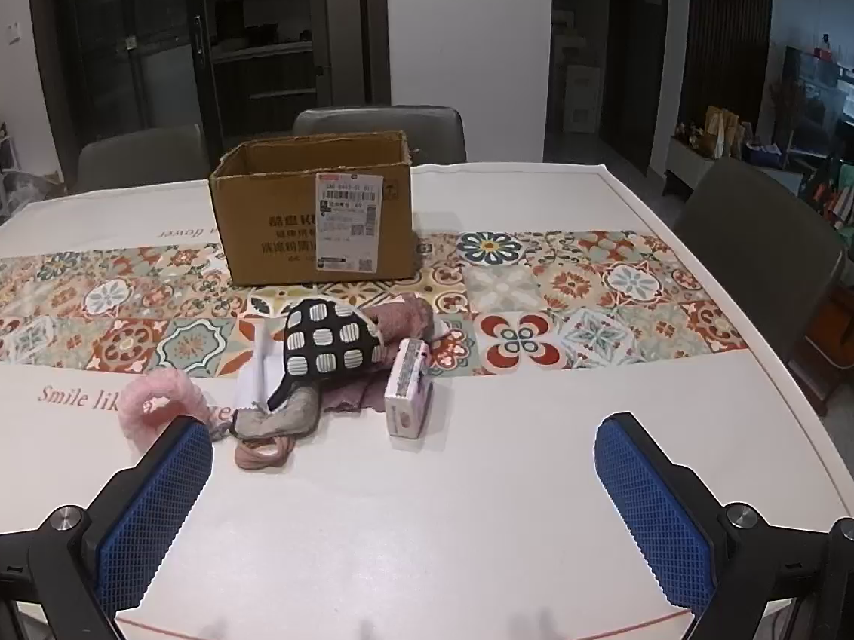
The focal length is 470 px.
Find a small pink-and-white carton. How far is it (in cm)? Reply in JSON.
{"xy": [406, 399], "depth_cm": 35.5}
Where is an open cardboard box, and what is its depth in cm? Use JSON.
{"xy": [315, 228], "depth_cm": 53.1}
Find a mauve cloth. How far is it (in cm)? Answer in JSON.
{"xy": [406, 319], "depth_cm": 45.7}
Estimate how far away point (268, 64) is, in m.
3.28
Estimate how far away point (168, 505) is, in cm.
8.4
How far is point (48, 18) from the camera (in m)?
1.35
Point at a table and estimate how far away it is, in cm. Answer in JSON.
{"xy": [472, 516], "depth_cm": 31.7}
